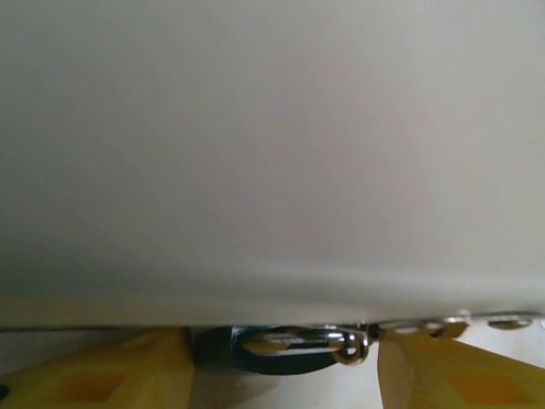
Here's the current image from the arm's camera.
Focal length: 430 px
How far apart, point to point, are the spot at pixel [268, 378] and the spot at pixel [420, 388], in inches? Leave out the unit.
2.0
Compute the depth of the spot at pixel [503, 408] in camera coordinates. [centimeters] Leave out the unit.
6.0
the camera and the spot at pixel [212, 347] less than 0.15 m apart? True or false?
True.
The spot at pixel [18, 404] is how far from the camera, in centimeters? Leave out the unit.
6.2
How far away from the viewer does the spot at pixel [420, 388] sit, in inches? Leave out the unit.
2.7
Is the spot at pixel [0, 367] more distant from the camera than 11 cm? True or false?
False.
